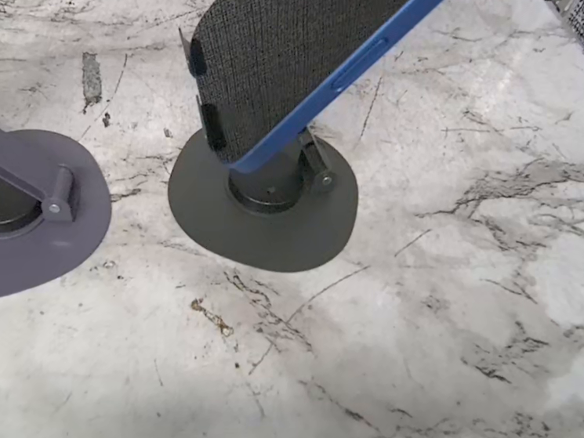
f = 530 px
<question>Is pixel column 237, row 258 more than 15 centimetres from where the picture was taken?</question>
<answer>Yes.</answer>
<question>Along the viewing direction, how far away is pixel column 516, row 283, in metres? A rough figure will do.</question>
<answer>About 0.23 metres.</answer>
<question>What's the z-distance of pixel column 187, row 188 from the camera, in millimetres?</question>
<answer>It's roughly 226 millimetres from the lens.</answer>
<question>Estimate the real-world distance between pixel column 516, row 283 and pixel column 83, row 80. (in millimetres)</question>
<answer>I'd say 217 millimetres.</answer>
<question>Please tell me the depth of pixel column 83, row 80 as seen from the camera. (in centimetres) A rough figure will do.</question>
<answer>It's about 26 centimetres away.</answer>
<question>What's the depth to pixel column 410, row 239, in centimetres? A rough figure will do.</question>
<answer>Approximately 23 centimetres.</answer>
